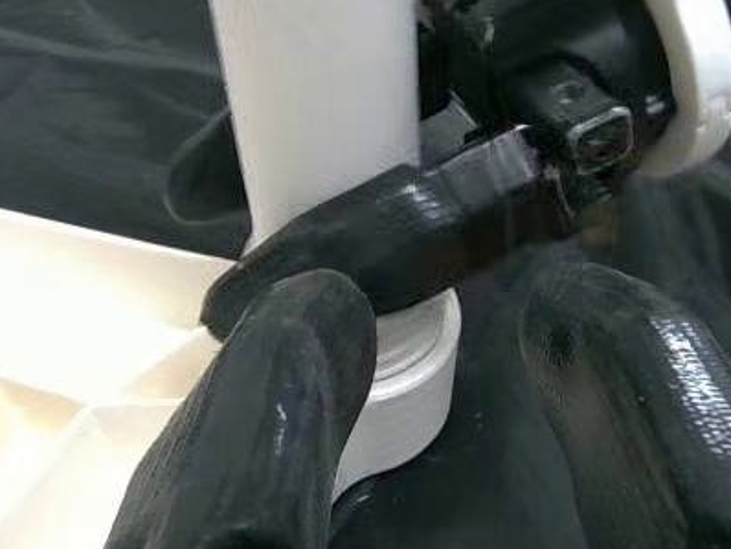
Would the spot at (x=213, y=373) be farther from the viewpoint than the spot at (x=314, y=21)? Answer: no
Give the 3D distance separating the leg at (x=305, y=8) and the spot at (x=498, y=136). In centimeters, please. Roughly is fine. Answer: 4 cm
Which is the more faraway one, the leg at (x=305, y=8) or the spot at (x=414, y=502)? Answer: the spot at (x=414, y=502)
Let me know the depth of the spot at (x=596, y=145). In centimeters, please. Roughly is fine. Answer: 13 cm
